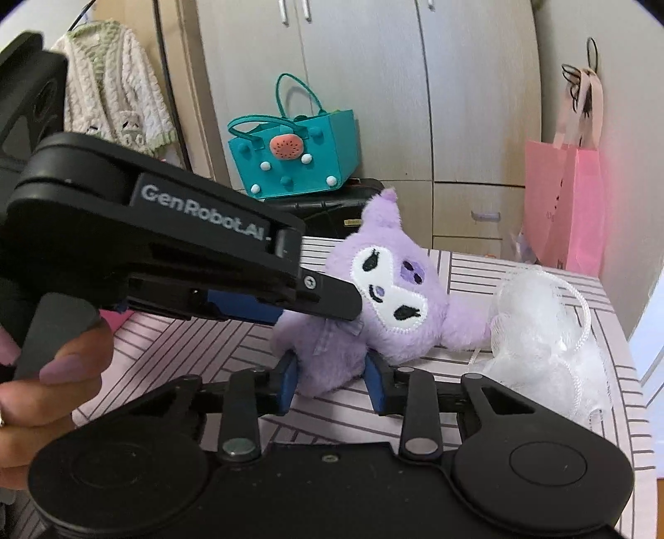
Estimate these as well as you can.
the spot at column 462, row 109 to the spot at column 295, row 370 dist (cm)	88.3
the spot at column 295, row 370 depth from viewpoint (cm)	13.2
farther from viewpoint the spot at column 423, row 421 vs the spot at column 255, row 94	spot at column 255, row 94
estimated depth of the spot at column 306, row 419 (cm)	14.7
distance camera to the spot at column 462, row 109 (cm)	70.9
